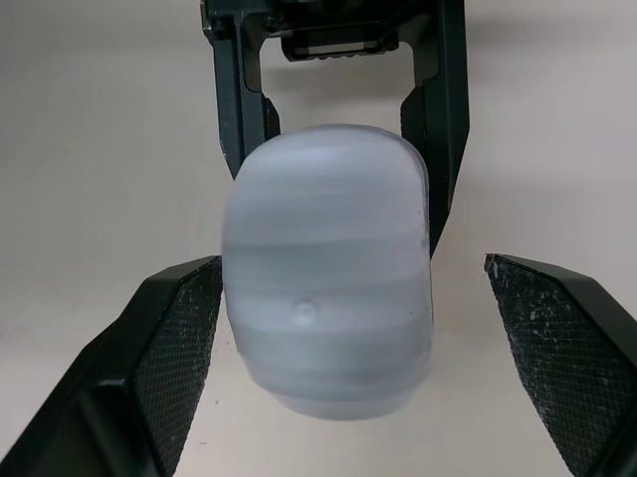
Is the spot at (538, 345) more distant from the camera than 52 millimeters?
Yes.
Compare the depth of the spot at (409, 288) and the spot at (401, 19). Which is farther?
That's the spot at (401, 19).
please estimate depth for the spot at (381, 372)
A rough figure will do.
About 78 millimeters from the camera.
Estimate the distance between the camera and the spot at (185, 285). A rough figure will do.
75 millimeters from the camera.
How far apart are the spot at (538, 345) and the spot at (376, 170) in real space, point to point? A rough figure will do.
That's roughly 49 millimeters.
